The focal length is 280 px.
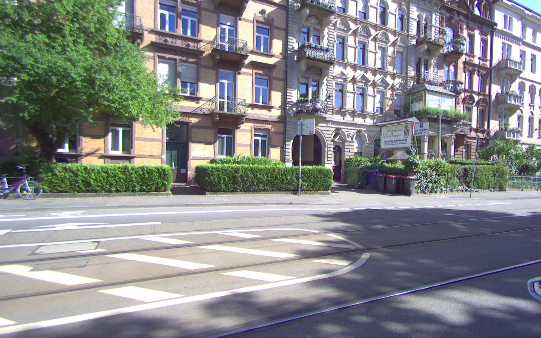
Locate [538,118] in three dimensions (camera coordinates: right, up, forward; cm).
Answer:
(3454, 653, 3604)

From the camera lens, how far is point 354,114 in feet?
75.6

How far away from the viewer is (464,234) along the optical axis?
649cm

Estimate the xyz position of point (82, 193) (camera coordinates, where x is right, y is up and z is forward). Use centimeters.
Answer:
(-751, -84, 1096)

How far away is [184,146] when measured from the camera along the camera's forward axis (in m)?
17.7

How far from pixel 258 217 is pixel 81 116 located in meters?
9.04

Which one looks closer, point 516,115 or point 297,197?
point 297,197

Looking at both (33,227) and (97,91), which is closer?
(33,227)

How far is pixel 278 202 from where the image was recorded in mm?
11138

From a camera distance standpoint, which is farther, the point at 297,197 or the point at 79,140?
the point at 79,140

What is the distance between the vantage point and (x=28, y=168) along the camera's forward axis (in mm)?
11263

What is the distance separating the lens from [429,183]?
713 inches

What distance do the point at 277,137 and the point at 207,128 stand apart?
197 inches

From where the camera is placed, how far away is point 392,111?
2479 centimetres

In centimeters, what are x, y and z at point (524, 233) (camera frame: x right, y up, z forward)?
(599, -143, 659)

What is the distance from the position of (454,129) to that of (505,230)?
78.1 ft

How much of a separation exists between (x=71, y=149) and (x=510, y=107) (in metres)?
42.5

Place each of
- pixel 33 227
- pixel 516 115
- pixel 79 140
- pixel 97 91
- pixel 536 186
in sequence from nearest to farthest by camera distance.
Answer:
pixel 33 227 → pixel 97 91 → pixel 79 140 → pixel 536 186 → pixel 516 115

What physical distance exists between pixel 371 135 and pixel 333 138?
3.99 m

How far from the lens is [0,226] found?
20.8ft

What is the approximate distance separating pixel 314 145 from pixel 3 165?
60.9 ft

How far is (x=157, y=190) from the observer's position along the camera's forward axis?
39.5 feet

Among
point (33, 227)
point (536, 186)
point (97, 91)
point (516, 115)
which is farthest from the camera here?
point (516, 115)
